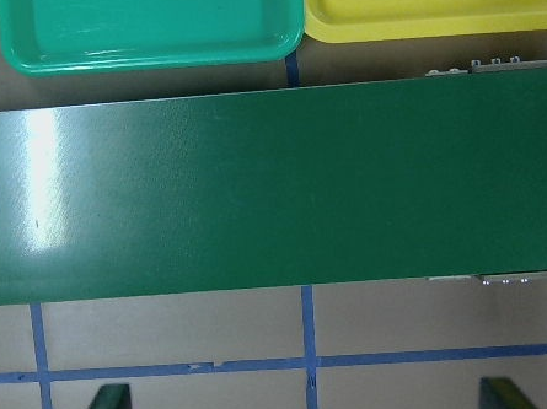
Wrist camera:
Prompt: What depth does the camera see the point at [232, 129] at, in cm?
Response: 42.6 centimetres

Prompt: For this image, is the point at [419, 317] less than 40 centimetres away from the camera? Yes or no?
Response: No

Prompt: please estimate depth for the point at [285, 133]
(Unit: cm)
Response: 42.5 centimetres

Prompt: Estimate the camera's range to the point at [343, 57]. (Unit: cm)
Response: 48.3 centimetres

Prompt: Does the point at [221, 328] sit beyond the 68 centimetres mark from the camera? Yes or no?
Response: No

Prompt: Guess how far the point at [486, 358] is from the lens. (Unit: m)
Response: 0.519 metres

